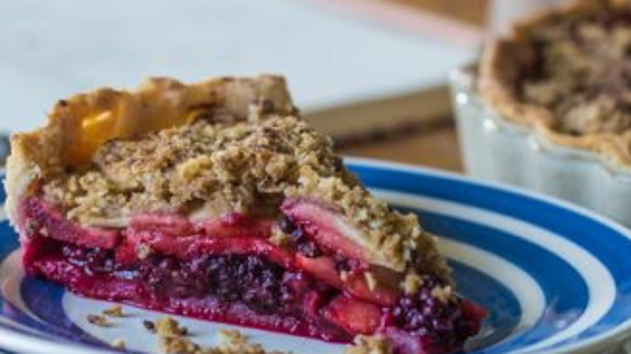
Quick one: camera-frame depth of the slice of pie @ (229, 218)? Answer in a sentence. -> From the lens, the slice of pie @ (229, 218) is about 66.2cm away.
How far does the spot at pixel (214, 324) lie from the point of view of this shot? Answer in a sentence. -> The spot at pixel (214, 324) appears at a camera distance of 65.8cm.
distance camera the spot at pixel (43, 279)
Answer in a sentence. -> Along the camera's viewing axis, the spot at pixel (43, 279) is 67.3cm out.
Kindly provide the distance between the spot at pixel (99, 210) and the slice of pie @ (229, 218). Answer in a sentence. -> The segment joining the spot at pixel (99, 210) and the slice of pie @ (229, 218) has a length of 3.3cm.
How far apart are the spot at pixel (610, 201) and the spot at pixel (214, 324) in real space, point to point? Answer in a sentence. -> The actual distance between the spot at pixel (610, 201) and the spot at pixel (214, 324) is close to 11.4cm.
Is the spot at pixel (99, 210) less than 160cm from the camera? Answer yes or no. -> Yes
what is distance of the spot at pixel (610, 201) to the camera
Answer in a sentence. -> The camera's distance to the spot at pixel (610, 201) comes out to 70.7cm.
